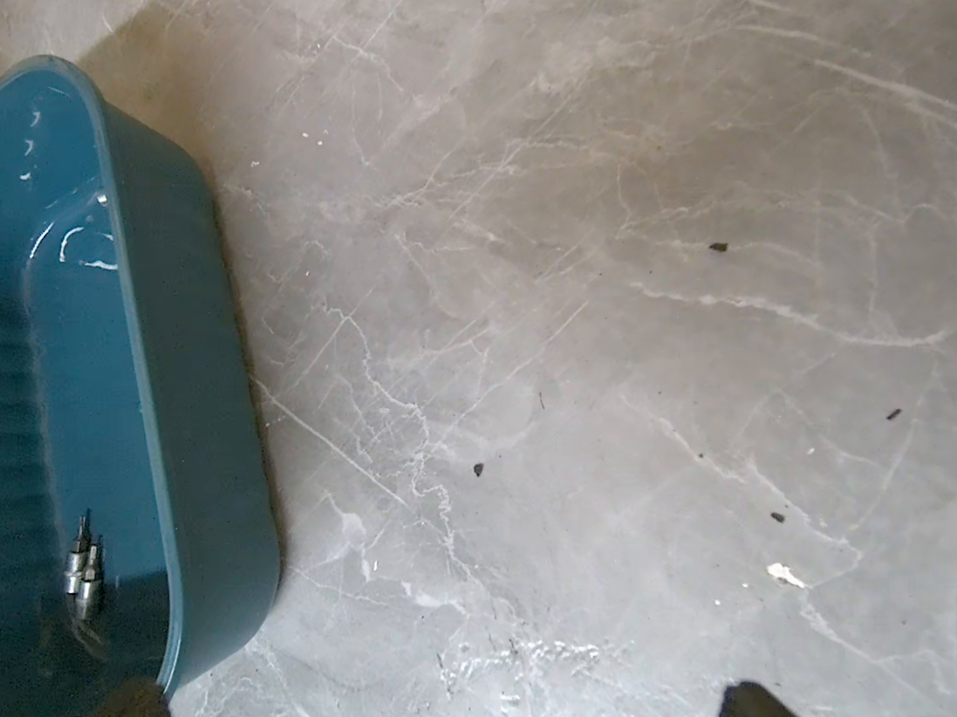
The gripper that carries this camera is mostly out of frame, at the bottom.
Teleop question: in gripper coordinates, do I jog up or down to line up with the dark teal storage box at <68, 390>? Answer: down
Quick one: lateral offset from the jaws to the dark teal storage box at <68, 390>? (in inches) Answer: left by 7.6 in
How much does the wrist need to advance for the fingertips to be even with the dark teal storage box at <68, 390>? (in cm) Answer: roughly 21.0 cm
